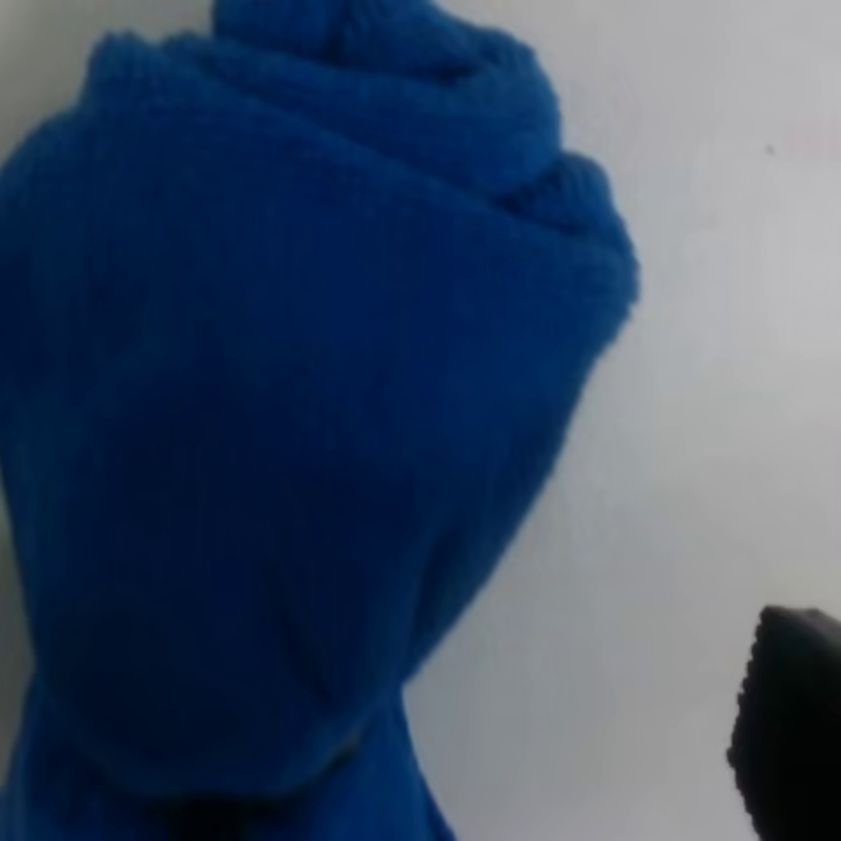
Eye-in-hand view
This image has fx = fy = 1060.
in-plane offset from the gripper axis to the blue cloth seen at <281, 440>: 0.1 inches left; 1.3 inches up.
depth at the blue cloth seen at <281, 440>: 3.9 inches.
